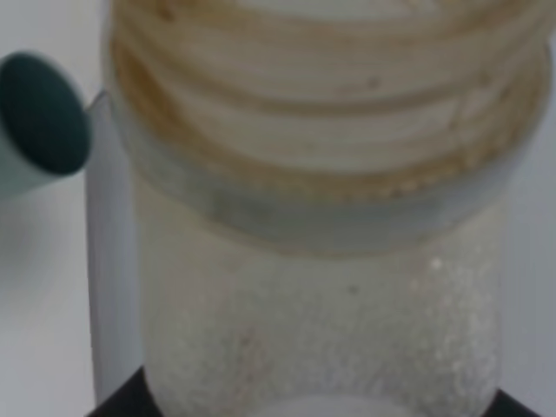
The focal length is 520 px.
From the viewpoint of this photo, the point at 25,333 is 38 cm away.
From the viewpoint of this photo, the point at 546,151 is 50 cm away.
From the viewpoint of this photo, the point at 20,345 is 37 cm away.
